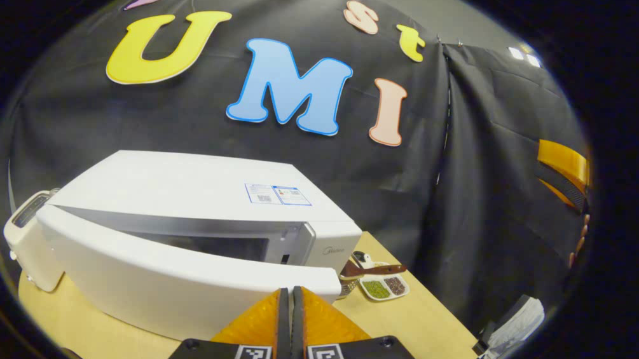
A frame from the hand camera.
The real-world distance between the ajar door at pixel (x=170, y=283) and the surface at (x=416, y=243) is approximately 1106 mm.
The distance from the surface at (x=317, y=59) to the surface at (x=128, y=182) is 627 mm.
The camera is separated from the ajar door at pixel (x=170, y=283) by 96 mm.
Of the surface at (x=416, y=243) and the surface at (x=317, y=59), the camera is farther from the surface at (x=416, y=243).
